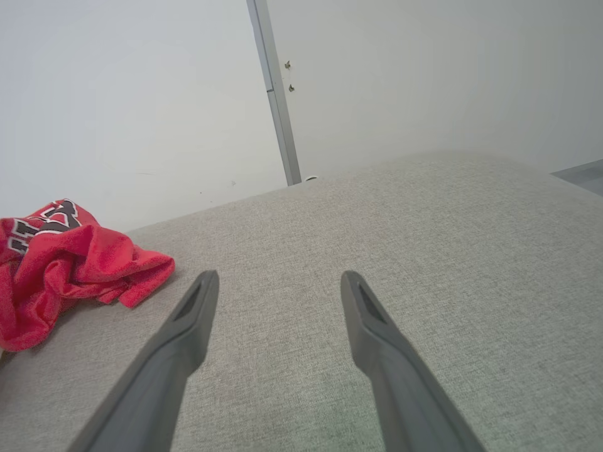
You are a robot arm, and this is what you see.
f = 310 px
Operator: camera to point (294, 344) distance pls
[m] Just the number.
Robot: 0.187
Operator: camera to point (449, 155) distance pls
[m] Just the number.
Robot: 0.397
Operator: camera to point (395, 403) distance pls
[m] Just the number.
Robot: 0.066
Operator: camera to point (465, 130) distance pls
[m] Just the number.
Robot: 0.681
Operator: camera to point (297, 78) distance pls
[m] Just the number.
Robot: 0.545
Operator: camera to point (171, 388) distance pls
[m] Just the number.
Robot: 0.070
